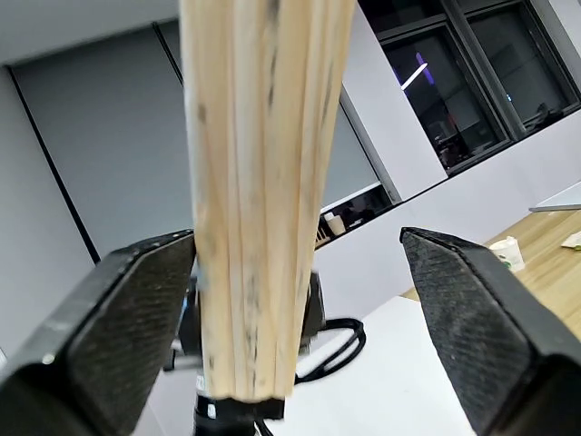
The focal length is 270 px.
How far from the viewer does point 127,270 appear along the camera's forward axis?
0.064 m

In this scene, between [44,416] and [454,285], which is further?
[454,285]

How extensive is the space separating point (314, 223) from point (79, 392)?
2.90 inches

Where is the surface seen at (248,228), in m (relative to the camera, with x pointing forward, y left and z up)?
(0.092, 0.016, -0.001)

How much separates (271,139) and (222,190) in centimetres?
2.2

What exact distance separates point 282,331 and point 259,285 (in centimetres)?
2.3

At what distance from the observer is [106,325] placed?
2.30 inches

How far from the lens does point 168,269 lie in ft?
0.257

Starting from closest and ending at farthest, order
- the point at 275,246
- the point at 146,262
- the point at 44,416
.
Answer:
the point at 44,416 < the point at 146,262 < the point at 275,246

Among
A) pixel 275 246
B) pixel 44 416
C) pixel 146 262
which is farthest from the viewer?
pixel 275 246

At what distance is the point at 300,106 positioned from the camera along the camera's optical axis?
0.084 meters

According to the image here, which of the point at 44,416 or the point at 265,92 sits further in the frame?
the point at 265,92

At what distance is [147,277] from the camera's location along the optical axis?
0.070 metres

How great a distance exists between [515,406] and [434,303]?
0.105 feet

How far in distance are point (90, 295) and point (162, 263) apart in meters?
0.019

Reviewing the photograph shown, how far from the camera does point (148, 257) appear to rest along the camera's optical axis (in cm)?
7.0

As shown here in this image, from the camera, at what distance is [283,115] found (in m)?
0.086

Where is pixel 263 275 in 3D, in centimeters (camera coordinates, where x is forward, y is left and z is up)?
(10.0, 1.2, -1.8)

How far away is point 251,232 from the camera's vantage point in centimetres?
9.3

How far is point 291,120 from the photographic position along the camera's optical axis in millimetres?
86

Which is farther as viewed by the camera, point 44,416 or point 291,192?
point 291,192

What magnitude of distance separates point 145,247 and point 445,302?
8.0cm

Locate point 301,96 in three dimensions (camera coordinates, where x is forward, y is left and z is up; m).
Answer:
(0.083, -0.002, 0.039)
